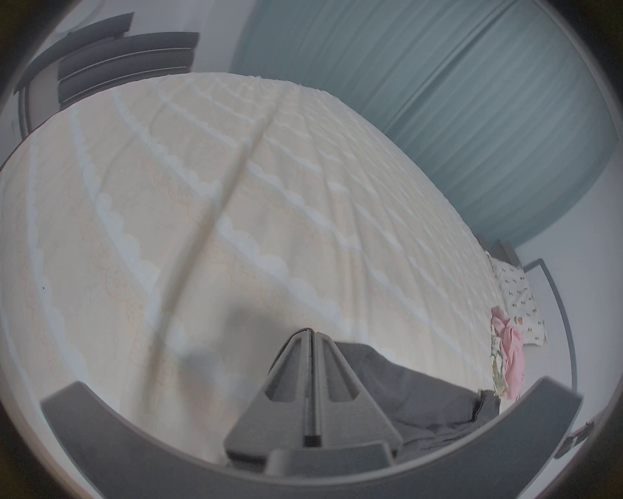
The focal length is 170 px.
What's the depth to the spot at pixel (171, 275)? Roughly is fine.
=> 3 inches.
How much further away from here is the spot at pixel (385, 154) than the spot at pixel (222, 326)? Roughly is fine.
=> 17 inches.
What is the direct line distance between the spot at pixel (370, 251) and the spot at pixel (222, 326)? Roughly is fine.
=> 7 inches.
The spot at pixel (287, 176) vs the spot at pixel (163, 187): is the first one nearer the camera?
=> No.
what is distance of the spot at pixel (370, 251) to the camera
Roughly is fine.
=> 8 inches.
What's the z-distance of the spot at pixel (382, 323) from the camera? Roughly is fine.
=> 6 inches.
How far does the spot at pixel (382, 323) sit from the spot at pixel (287, 176)? Roughly is fine.
=> 7 inches.
